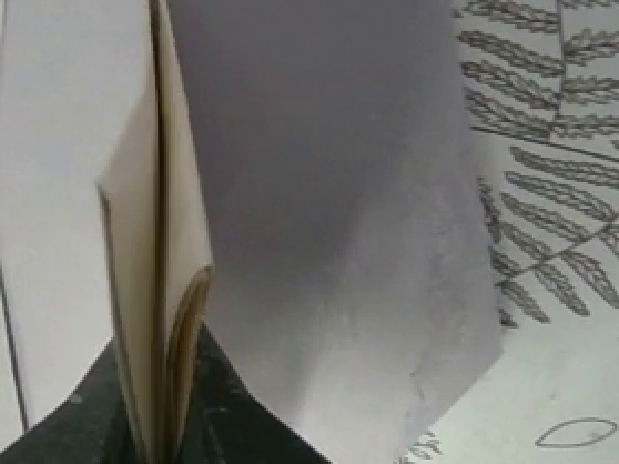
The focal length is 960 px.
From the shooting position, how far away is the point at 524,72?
0.128 m

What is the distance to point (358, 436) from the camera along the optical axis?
0.169 meters

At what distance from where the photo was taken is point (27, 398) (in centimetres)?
18.7

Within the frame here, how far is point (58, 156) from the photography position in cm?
15.3

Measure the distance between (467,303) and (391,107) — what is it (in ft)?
0.109

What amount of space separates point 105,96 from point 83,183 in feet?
0.057

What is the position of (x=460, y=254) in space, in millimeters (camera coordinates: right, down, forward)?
(21, 3, 145)

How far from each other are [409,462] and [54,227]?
0.073 metres

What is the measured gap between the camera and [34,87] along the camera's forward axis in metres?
0.147

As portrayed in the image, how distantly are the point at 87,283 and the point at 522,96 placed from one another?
80 millimetres

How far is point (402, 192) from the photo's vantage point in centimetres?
14.1

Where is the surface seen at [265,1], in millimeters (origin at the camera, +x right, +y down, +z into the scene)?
(-6, -31, 131)

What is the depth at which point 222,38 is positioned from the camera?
5.32 inches

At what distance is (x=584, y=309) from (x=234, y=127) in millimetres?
57

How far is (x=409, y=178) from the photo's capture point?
140mm

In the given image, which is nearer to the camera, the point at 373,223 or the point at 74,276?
the point at 373,223

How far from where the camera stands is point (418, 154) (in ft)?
0.451

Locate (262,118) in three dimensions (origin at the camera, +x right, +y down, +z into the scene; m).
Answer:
(-0.007, -0.017, 0.140)
